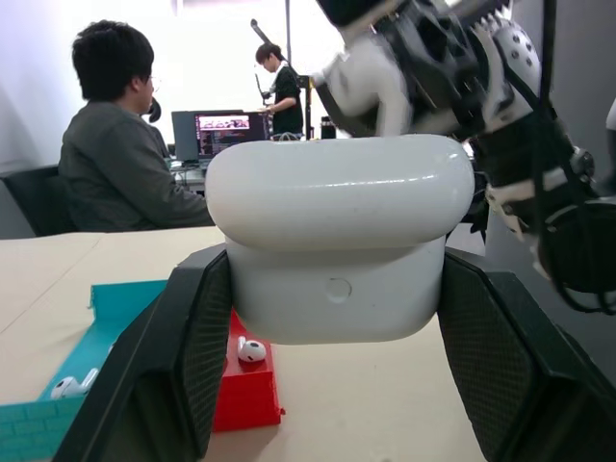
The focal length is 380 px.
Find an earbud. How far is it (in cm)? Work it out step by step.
Pixel: (251, 351)
Opposite edges: (238, 349), (265, 349)
Size in pixels = 265 − 238 = 27 px
True size ≈ 2.0 cm
Depth = focal length × true size / size in pixels = 380 × 2.0 / 27 = 28.1 cm
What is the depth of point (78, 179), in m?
0.98
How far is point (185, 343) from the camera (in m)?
0.06
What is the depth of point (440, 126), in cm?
16.5
